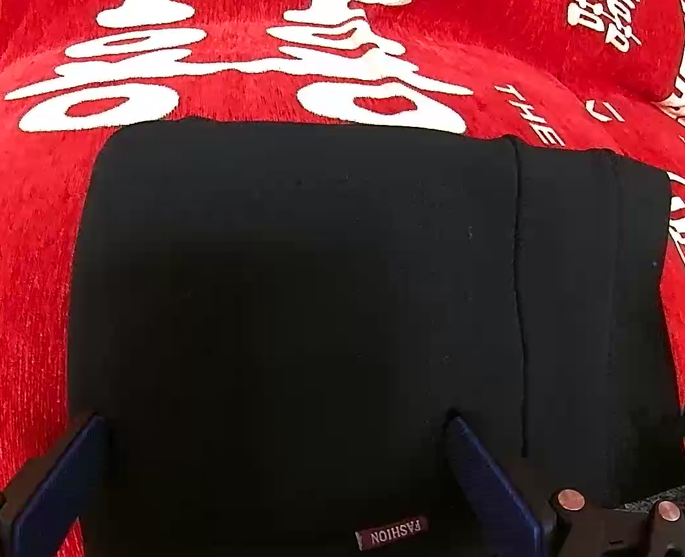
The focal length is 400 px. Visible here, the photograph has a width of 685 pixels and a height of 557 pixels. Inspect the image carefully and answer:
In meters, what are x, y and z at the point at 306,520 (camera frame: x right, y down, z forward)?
(-0.007, 0.063, 0.091)

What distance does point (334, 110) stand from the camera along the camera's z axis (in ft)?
0.801

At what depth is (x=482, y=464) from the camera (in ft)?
0.286

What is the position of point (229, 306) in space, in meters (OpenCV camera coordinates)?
(-0.031, 0.008, 0.107)

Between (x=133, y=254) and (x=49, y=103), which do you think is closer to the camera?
(x=133, y=254)

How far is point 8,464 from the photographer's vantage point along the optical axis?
0.330 ft

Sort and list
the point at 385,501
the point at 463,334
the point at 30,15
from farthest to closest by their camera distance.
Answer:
1. the point at 30,15
2. the point at 463,334
3. the point at 385,501

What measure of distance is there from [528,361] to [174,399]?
113 millimetres

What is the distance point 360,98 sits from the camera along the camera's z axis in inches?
10.19

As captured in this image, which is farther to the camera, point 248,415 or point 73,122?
point 73,122

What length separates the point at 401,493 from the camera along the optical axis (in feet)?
0.325

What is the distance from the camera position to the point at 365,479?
0.322 feet

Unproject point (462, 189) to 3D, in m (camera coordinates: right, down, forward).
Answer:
(0.043, -0.031, 0.135)

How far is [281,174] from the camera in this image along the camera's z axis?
0.411 ft

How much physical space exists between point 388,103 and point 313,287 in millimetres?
199

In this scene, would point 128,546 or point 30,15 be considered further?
point 30,15

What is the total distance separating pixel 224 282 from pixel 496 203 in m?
0.098

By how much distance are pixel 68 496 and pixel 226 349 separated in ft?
0.188

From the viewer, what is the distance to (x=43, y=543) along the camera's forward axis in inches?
2.04

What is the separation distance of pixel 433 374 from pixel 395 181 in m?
0.063

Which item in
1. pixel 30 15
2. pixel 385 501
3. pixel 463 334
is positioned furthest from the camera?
pixel 30 15

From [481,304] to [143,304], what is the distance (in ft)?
0.338

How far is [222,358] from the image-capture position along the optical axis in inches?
4.00
